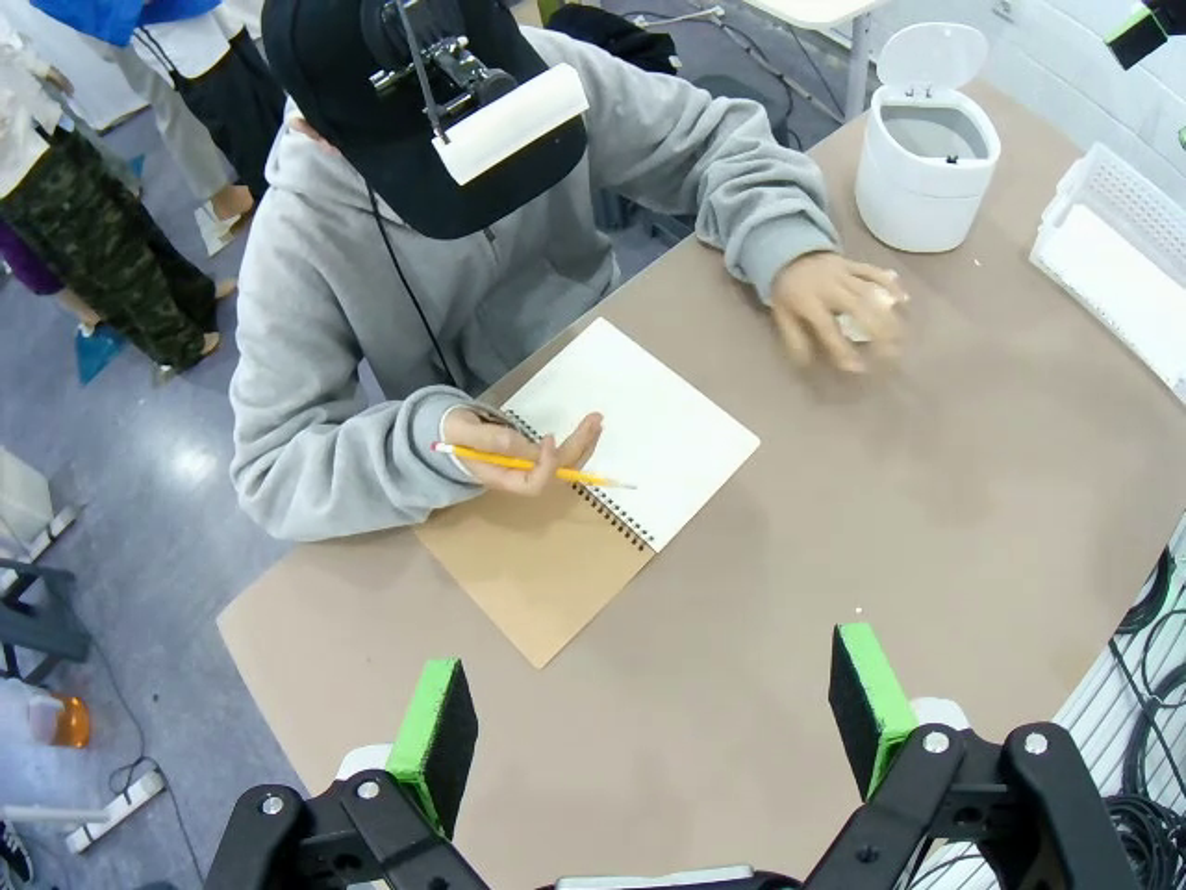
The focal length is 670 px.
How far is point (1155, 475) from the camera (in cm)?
51.4
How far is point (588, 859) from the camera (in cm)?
47.9
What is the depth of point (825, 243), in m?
0.58
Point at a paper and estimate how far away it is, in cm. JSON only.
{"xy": [669, 444], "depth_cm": 60.6}
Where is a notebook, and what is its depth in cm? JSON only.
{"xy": [545, 560], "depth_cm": 58.1}
